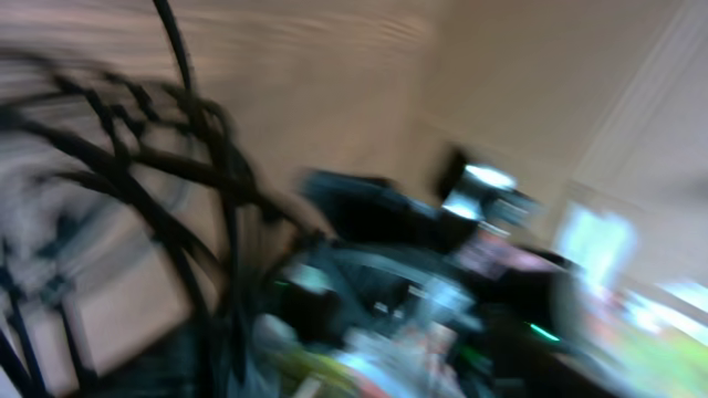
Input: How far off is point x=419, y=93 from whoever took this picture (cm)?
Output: 88.7 centimeters
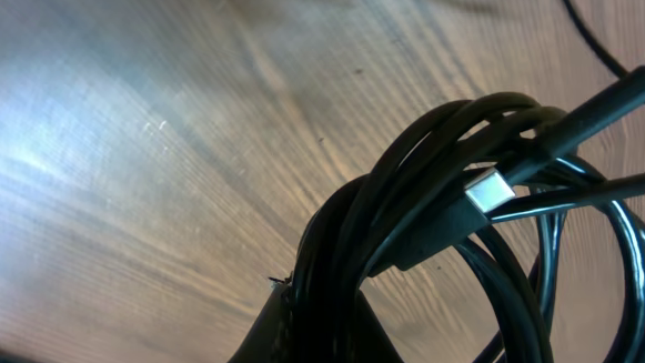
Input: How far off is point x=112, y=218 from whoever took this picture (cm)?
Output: 27.9 centimeters
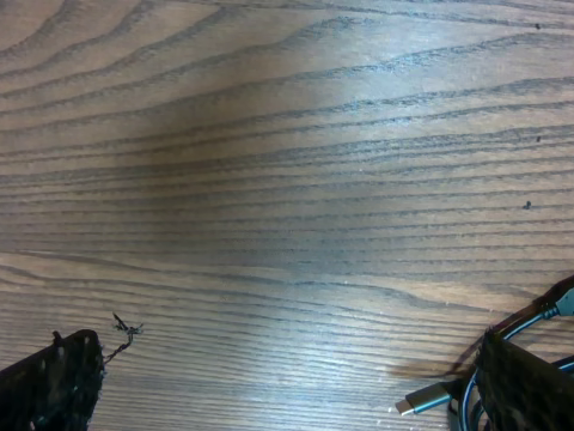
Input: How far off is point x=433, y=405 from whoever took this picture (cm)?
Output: 21.7 centimeters
